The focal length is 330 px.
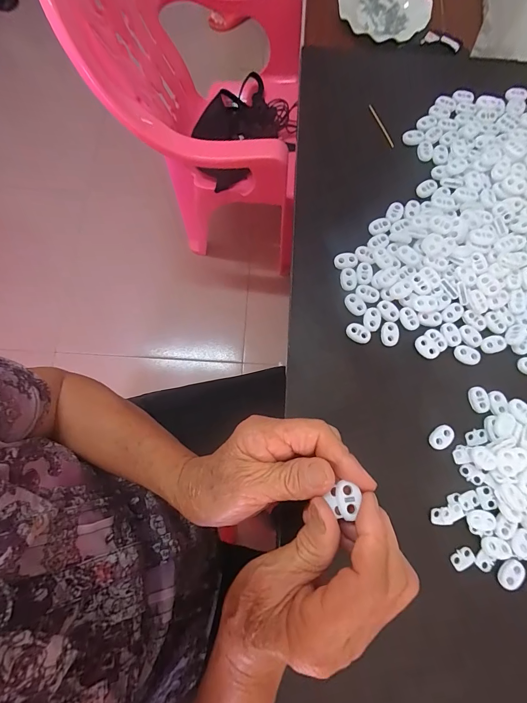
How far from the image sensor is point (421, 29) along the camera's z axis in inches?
26.09

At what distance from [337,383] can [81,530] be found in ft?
0.775

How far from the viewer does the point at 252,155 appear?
664 millimetres

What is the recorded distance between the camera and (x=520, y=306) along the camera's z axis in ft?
1.007

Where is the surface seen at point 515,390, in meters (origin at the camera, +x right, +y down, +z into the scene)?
(0.224, 0.034, 0.296)

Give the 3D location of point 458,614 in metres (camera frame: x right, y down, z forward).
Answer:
(0.151, 0.202, 0.256)

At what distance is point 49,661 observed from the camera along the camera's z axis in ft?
0.597

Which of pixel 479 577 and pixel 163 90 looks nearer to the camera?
pixel 479 577

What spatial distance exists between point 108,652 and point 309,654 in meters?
0.150

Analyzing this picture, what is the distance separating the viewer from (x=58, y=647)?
0.186 m

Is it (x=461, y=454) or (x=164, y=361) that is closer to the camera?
(x=461, y=454)

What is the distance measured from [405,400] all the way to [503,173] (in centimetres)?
24.8

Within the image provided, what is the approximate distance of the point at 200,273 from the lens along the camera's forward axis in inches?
54.11

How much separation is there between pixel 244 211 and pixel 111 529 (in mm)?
999

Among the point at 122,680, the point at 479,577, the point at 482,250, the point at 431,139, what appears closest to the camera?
the point at 122,680

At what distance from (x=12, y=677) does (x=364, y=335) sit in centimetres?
31.2

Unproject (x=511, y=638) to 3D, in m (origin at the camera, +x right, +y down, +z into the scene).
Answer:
(0.189, 0.218, 0.253)

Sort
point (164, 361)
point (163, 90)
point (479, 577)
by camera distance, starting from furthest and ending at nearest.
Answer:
point (164, 361) → point (163, 90) → point (479, 577)

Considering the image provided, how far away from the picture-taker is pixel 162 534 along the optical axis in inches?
12.07

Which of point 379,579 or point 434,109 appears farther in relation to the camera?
point 434,109

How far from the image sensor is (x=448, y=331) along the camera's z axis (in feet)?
1.002

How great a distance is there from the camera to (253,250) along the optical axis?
4.018 feet

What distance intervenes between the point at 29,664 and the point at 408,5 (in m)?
1.104
